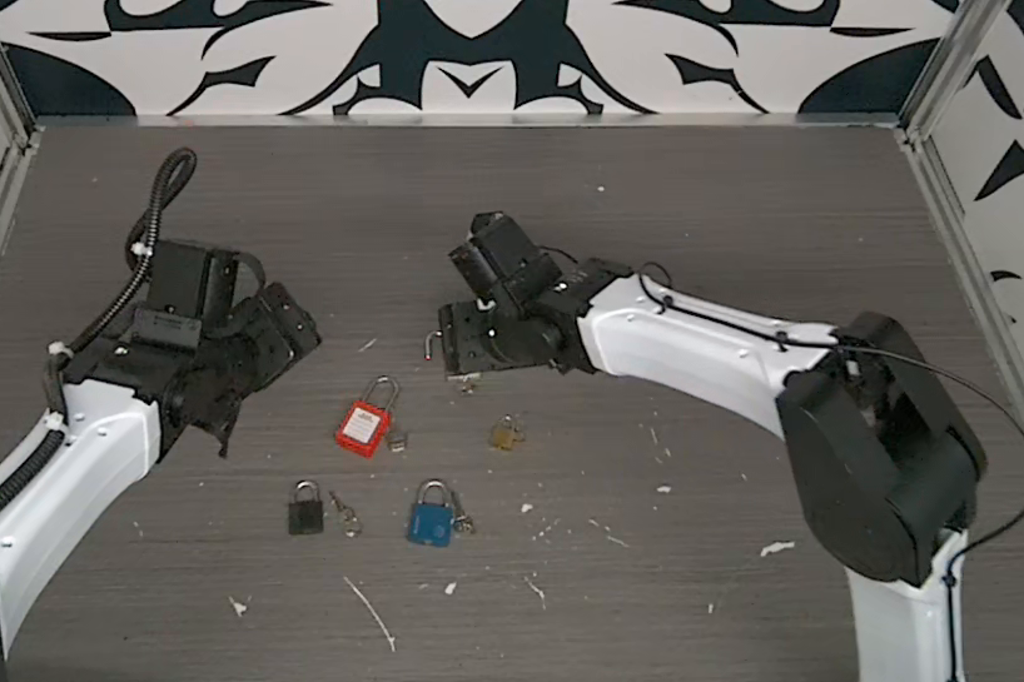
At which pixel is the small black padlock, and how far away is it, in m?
(304, 512), 0.901 m
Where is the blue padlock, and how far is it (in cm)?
(432, 518), 90.5 cm
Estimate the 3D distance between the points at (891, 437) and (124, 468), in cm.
45.5
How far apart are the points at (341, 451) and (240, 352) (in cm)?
23.8
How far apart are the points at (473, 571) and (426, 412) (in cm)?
16.7
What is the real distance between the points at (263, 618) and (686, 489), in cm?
41.8
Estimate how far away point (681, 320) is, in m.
0.632
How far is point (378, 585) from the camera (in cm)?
86.8
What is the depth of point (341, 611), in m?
0.856
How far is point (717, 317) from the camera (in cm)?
62.1
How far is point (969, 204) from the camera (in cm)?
120.3
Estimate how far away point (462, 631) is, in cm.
84.5
